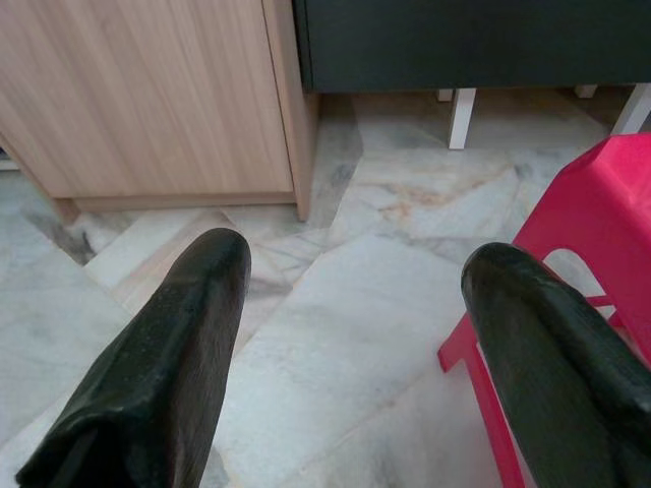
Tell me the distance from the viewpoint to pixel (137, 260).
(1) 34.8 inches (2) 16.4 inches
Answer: 1
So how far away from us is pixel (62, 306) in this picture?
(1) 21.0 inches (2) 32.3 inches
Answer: 2
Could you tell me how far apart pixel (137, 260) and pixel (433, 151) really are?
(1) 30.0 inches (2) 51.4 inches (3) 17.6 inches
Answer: 1
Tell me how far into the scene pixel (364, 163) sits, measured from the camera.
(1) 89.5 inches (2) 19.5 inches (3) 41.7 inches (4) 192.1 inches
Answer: 3
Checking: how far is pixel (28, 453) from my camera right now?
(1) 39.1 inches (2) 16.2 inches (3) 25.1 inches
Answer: 3
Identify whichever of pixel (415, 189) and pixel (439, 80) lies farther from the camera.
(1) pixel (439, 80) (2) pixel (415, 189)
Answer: 2
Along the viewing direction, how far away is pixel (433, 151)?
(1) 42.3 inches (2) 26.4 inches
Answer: 1
